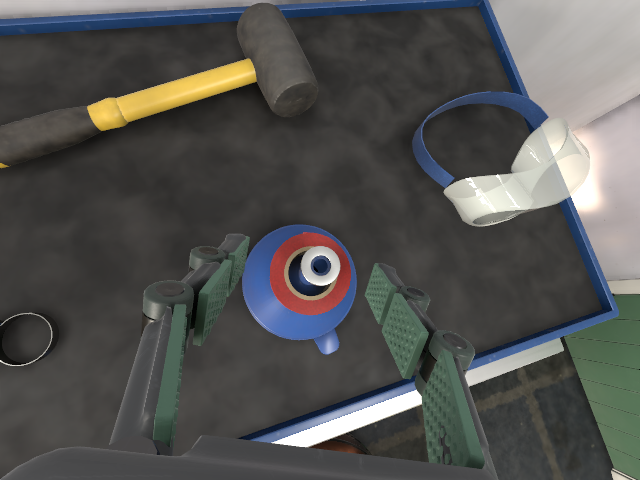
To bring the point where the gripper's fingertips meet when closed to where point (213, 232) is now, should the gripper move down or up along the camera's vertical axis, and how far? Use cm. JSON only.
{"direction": "up", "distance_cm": 3.1}

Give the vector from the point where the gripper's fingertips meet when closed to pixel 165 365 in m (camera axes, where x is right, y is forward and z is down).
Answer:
(-0.033, -0.096, 0.008)

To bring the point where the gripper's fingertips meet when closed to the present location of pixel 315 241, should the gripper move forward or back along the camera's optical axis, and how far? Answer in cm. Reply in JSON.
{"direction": "forward", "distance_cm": 5.6}

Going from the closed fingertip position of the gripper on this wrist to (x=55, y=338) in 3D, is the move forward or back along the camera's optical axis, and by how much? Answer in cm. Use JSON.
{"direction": "forward", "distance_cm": 8.1}

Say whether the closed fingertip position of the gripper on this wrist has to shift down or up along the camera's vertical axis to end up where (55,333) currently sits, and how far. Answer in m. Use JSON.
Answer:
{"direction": "down", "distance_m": 0.057}

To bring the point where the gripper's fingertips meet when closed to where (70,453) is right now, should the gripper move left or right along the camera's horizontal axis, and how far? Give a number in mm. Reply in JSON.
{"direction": "left", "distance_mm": 25}

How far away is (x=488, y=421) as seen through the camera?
1.259m

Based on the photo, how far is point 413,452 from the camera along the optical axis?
1184mm

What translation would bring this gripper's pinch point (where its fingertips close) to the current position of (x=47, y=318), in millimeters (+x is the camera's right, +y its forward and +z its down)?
(-229, 81, 45)

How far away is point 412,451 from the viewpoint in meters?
1.184

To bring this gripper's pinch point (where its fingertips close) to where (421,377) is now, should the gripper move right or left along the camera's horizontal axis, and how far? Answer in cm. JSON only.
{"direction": "right", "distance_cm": 4.7}

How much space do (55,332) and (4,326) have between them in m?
0.039

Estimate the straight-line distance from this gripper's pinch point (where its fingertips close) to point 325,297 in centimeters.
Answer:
5.4

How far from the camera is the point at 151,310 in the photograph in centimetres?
9.6

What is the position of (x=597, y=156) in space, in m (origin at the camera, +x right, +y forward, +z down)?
(1.050, 1.100, -0.316)

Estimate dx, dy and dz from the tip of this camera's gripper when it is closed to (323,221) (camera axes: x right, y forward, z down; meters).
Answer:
(0.010, 0.146, -0.043)

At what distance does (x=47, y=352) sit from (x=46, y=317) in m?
0.029

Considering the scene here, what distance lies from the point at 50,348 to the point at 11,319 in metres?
0.040

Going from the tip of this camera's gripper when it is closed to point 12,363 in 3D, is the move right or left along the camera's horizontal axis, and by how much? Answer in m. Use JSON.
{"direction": "left", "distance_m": 0.247}

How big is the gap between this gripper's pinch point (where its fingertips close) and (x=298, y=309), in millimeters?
53
